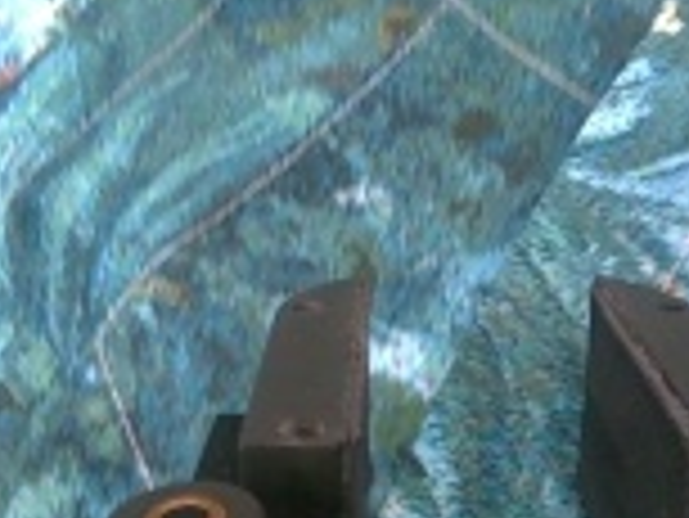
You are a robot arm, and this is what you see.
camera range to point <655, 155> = 10 centimeters
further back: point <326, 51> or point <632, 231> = point <326, 51>
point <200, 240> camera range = 15 centimeters
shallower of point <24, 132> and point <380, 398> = point <380, 398>
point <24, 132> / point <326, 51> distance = 5 centimeters
